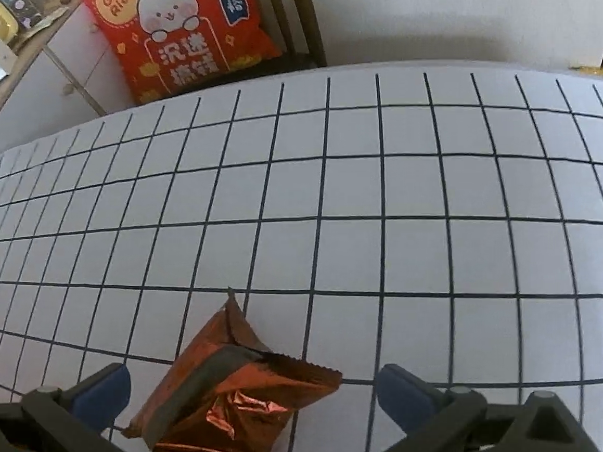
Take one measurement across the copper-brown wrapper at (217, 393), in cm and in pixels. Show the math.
Actual span ≈ 6.1 cm
Edge pixels: (176, 359), (275, 440)
Apparent span = √((275 - 176)² + (440 - 359)²) = 128 px
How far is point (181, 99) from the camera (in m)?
0.326
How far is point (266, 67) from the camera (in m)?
0.785
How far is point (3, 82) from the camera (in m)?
0.519
